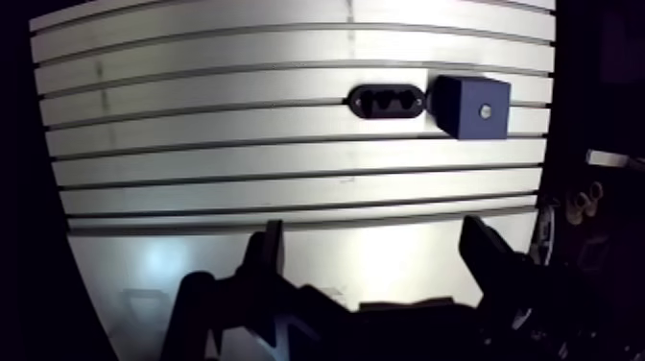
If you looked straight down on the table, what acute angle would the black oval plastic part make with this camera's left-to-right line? roughly 0°
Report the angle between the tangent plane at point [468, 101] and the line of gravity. roughly 87°
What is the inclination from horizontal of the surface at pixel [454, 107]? roughly 84°
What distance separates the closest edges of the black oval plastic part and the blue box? roughly 0.010 m
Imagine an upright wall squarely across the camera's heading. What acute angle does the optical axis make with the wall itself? roughly 21°
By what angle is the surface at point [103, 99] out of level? roughly 0°
